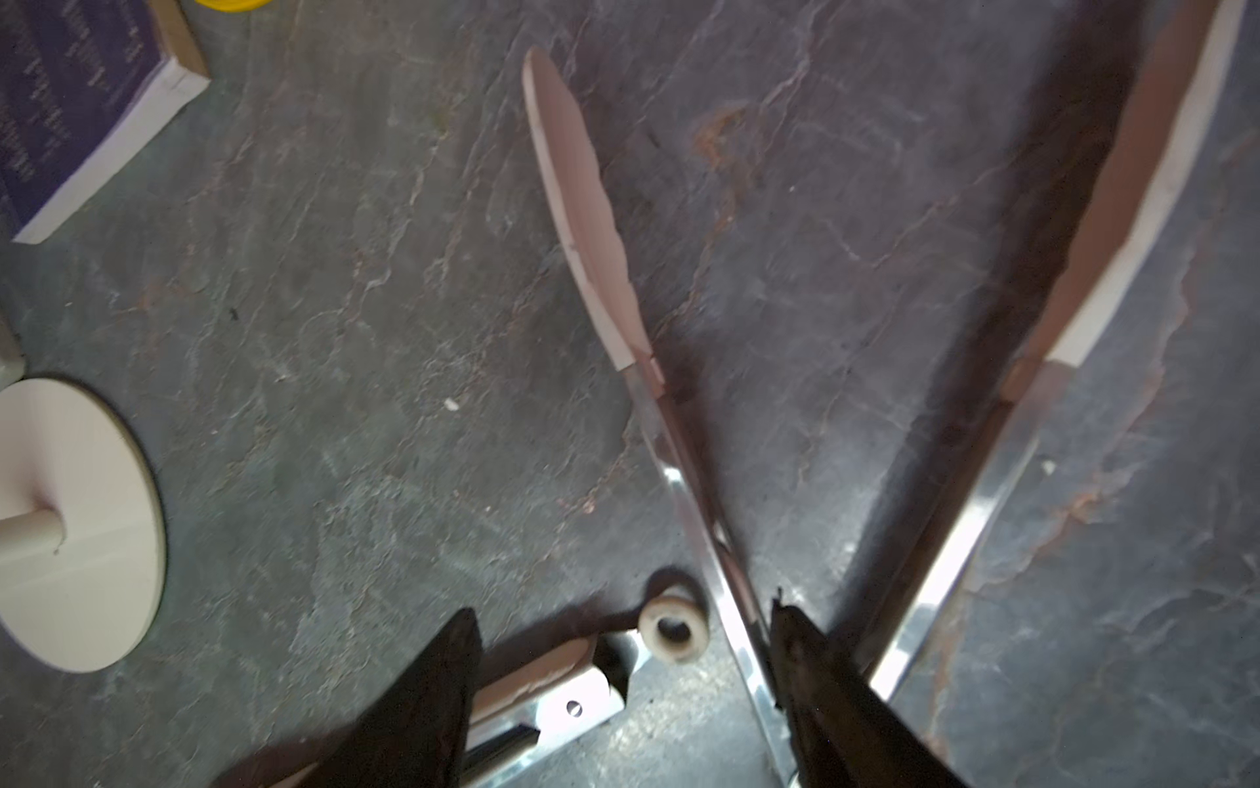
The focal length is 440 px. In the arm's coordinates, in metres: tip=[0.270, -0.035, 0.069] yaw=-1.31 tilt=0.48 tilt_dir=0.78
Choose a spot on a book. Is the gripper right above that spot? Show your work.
Book: pixel (102, 64)
Spot straight below the gripper: (669, 529)
Error right in the picture ≈ -0.237 m
Error up in the picture ≈ 0.170 m
Picture right, in the arm's axes = (cos(yaw), sin(yaw)) = (cos(-1.31), sin(-1.31)) = (0.258, -0.966)
Picture up, in the arm's axes = (-sin(yaw), cos(yaw)) = (0.966, 0.258)
Move = error right × picture right + error up × picture up = -0.237 × (0.258, -0.966) + 0.170 × (0.966, 0.258) = (0.103, 0.273) m
Goal = tip + move = (0.270, -0.035) + (0.103, 0.273) = (0.373, 0.238) m
Distance to move = √(0.103² + 0.273²) = 0.292 m
Lined up (within 0.02 m)? 0.292 ≥ 0.02, so no
